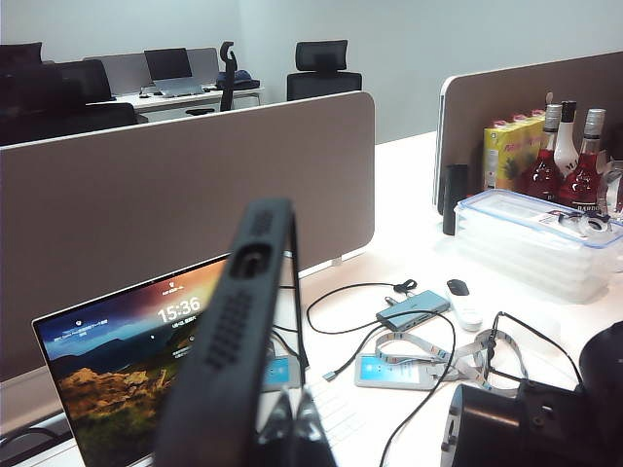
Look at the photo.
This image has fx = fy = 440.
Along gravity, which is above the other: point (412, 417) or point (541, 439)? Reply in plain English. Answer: The one that's higher is point (541, 439).
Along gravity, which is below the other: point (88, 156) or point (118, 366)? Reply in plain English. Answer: Of point (88, 156) and point (118, 366), point (118, 366) is lower.
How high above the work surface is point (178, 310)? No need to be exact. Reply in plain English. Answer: Relative to the work surface, the height of point (178, 310) is 6 inches.
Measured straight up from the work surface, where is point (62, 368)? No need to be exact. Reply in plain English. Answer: Measured up from the work surface, point (62, 368) is at 5 inches.
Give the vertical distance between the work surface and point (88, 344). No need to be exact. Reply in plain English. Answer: Point (88, 344) is 6 inches above the work surface.
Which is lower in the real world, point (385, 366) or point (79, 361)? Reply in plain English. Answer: Of point (385, 366) and point (79, 361), point (385, 366) is lower.
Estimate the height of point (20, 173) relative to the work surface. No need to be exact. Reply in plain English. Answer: Measured up from the work surface, point (20, 173) is at 12 inches.
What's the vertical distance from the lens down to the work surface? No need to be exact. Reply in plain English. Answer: The camera is 18 inches above the work surface.
